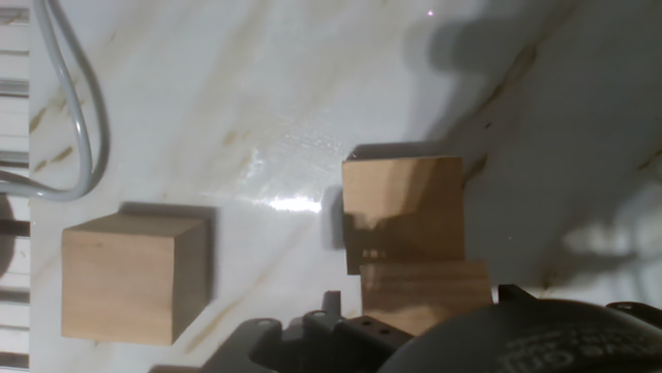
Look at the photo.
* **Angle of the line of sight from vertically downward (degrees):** 6
